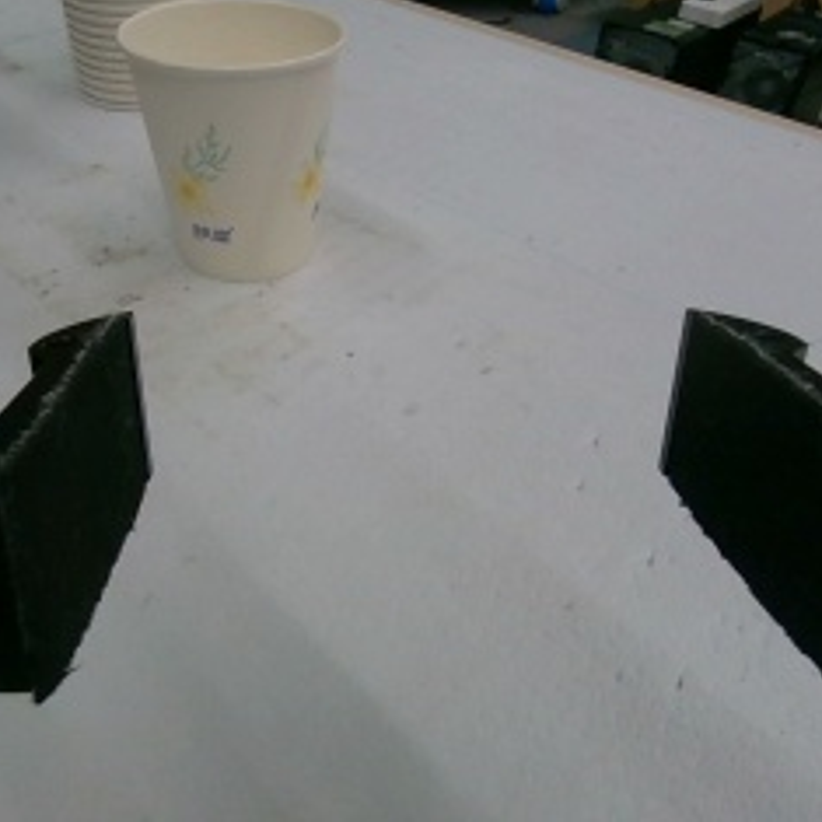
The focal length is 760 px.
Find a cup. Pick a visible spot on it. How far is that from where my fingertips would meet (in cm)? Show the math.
Where the fingertips would meet: pixel (405, 445), depth ≈ 11.2 cm
Cup: pixel (250, 40), depth ≈ 27.1 cm
Forward = object depth - fingertip depth = 27.1 - 11.2 = 15.9 cm
Right of the fingertips ≈ -4.3 cm
Down from the fingertips ≈ -13.6 cm
Distance = sqrt(forward^2 + right^2 + down^2) = sqrt(15.9^2 + (-4.3)^2 + (-13.6)^2) = 21.4 cm
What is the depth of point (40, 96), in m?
0.402
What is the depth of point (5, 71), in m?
0.425
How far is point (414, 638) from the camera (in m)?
0.177
